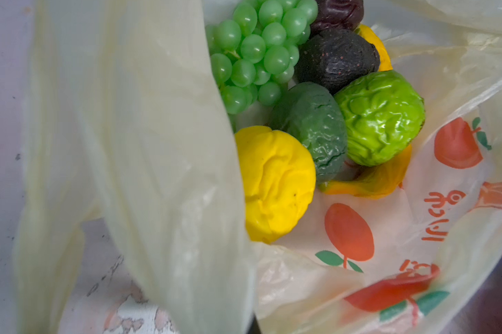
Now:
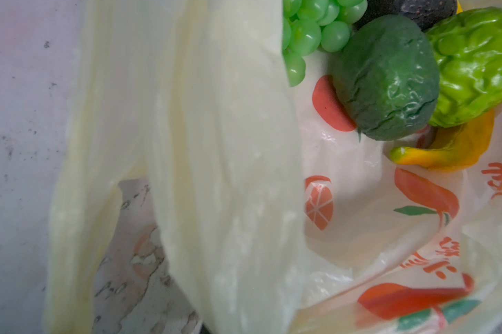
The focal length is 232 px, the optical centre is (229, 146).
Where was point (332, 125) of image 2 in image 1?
hidden
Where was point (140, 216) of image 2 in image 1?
[107, 296]
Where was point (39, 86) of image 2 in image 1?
[13, 196]
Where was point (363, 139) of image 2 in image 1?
hidden
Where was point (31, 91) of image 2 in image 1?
[6, 202]
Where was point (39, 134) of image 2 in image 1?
[16, 239]
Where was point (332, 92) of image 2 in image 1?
hidden
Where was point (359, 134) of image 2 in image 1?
hidden
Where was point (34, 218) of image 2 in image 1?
[17, 313]
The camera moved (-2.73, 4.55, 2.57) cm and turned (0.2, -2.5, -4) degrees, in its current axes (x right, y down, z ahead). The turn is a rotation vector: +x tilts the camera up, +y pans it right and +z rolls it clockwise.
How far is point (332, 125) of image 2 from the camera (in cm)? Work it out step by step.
Same point in image 1: hidden, so can't triangulate
Depth by eye ~ 15.4 cm
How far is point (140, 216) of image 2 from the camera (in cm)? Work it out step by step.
Same point in image 1: (107, 296)
Lens distortion: small, but non-square pixels can throw off triangulation
Depth by eye ~ 11.4 cm
